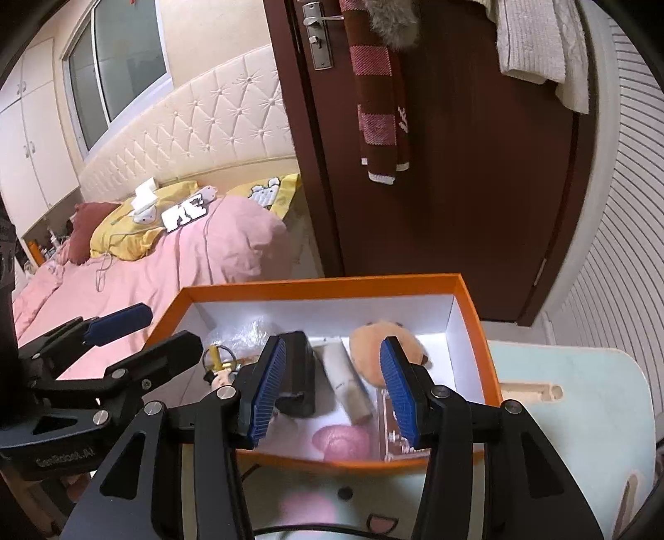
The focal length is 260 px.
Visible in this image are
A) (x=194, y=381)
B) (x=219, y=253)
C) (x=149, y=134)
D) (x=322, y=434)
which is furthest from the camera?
(x=149, y=134)

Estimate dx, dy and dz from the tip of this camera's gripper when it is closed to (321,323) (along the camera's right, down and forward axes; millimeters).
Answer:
(-8, -1, 69)

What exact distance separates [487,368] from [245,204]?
620 millimetres

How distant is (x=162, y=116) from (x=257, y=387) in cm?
99.8

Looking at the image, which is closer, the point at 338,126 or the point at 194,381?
the point at 194,381

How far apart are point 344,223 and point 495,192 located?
1.434ft

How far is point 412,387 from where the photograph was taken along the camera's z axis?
0.08m

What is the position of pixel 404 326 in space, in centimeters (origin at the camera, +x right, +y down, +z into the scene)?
(5.7, 3.6, 18.9)

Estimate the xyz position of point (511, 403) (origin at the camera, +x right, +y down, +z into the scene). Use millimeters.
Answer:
(62, 43, 63)

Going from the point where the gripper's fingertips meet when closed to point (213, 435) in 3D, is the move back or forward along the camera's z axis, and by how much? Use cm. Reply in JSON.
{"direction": "back", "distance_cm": 7.5}

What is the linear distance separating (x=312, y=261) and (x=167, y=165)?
2.262 ft

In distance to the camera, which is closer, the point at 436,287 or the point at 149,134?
the point at 436,287

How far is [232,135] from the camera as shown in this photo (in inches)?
24.60

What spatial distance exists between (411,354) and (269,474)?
0.13 meters

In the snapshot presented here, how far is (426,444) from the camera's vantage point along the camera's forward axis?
0.201 ft

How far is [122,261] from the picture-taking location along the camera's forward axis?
640 mm

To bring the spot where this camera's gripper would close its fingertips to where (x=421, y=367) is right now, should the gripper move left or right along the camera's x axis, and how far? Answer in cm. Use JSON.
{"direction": "right", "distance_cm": 3.4}

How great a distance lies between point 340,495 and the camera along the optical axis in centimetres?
11.6

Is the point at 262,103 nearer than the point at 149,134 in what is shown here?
Yes

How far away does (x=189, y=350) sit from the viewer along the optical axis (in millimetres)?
106

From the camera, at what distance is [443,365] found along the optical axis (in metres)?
0.17

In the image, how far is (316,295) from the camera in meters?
0.18

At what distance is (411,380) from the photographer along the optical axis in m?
0.08

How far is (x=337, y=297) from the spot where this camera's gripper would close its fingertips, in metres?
0.06

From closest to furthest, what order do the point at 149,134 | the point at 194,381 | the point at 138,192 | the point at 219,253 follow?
the point at 194,381
the point at 219,253
the point at 149,134
the point at 138,192

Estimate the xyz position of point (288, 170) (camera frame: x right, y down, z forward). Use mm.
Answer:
(-117, -301, 660)

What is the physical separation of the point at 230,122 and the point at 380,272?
66.1 centimetres
